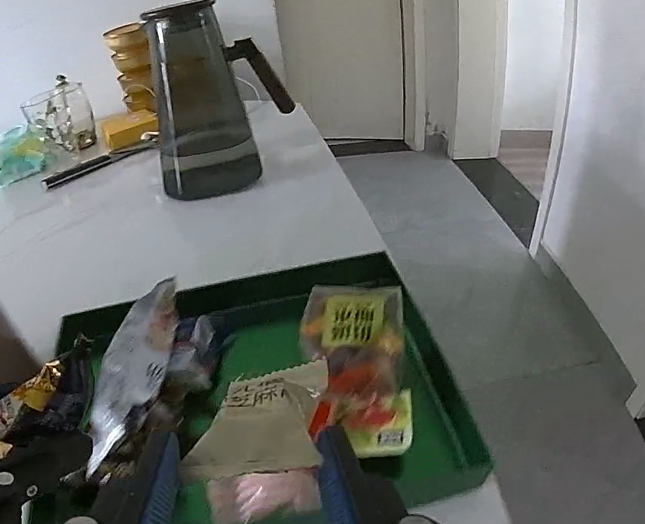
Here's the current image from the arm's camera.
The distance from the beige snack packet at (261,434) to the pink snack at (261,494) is 16 centimeters.
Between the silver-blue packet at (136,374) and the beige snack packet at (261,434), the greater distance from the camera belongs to the silver-blue packet.
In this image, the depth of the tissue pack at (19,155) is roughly 68 centimeters.
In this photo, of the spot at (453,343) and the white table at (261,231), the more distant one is the spot at (453,343).
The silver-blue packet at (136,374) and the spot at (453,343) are 124 centimeters apart.
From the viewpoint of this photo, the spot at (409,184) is 216 centimeters away.
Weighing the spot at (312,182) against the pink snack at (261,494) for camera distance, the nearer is the pink snack at (261,494).
